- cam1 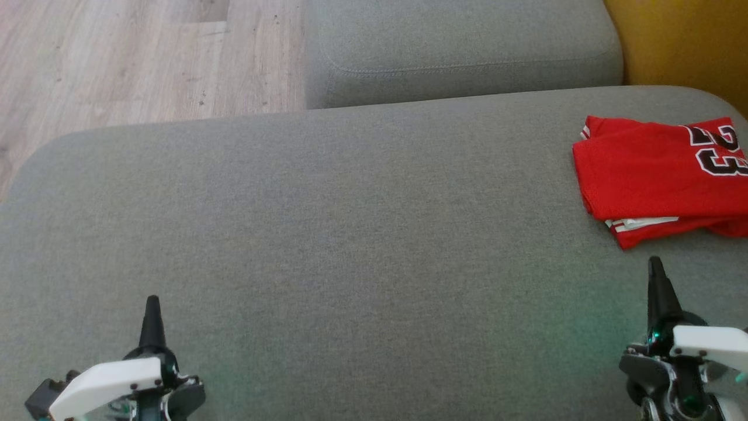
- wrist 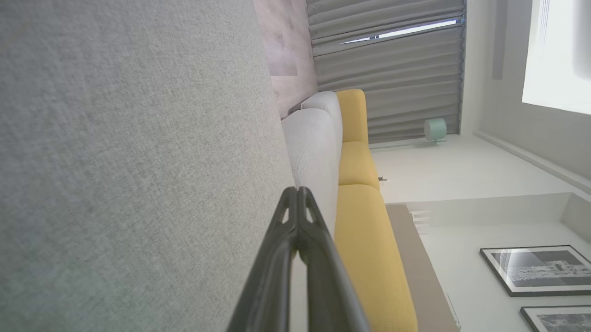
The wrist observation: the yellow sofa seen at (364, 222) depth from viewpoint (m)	1.27
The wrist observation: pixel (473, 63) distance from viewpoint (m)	2.84
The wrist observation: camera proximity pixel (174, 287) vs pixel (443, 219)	pixel (174, 287)
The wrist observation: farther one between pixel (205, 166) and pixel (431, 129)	pixel (431, 129)
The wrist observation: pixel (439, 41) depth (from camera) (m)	2.90
